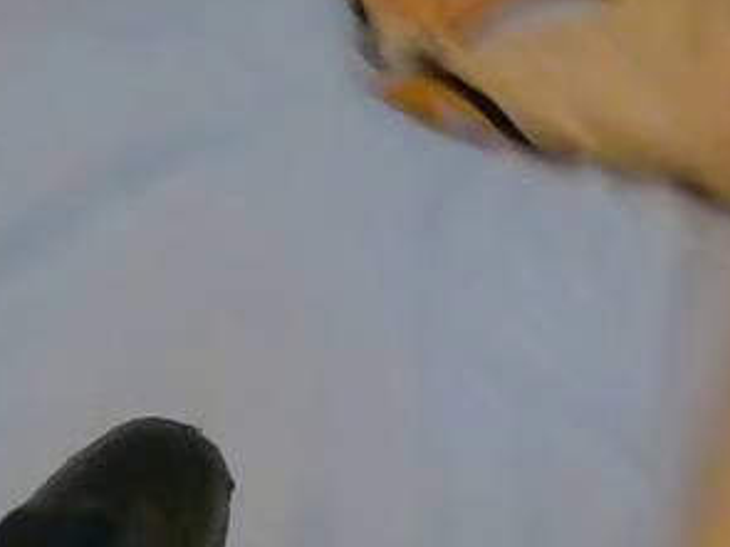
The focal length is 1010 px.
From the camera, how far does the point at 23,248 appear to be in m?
0.33

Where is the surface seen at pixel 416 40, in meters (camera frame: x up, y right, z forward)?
(0.097, 0.023, 0.442)

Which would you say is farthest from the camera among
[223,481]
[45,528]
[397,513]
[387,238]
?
[387,238]

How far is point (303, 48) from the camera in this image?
0.44 m

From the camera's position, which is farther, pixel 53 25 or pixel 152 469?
pixel 53 25

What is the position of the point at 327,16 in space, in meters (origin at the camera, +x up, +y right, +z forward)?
(0.112, -0.016, 0.467)

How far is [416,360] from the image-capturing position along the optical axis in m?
0.29

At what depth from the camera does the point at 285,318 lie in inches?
12.16

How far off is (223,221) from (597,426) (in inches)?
5.68

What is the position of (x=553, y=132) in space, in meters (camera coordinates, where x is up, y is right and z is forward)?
(0.051, 0.070, 0.377)

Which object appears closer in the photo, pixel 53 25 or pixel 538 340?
pixel 538 340

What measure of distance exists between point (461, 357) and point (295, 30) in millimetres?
212

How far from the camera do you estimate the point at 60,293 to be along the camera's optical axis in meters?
0.32

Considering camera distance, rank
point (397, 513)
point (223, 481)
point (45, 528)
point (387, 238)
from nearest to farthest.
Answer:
1. point (45, 528)
2. point (223, 481)
3. point (397, 513)
4. point (387, 238)

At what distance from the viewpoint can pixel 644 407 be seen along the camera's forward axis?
0.28 metres

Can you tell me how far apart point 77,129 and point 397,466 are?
0.19 meters

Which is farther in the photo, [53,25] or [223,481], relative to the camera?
[53,25]

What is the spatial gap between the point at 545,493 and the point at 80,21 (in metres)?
0.31

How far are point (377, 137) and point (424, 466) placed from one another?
159 mm

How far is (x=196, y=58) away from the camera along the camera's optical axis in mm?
434

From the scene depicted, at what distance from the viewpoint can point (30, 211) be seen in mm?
346

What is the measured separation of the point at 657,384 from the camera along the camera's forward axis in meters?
0.28

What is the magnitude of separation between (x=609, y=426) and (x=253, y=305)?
0.371 ft
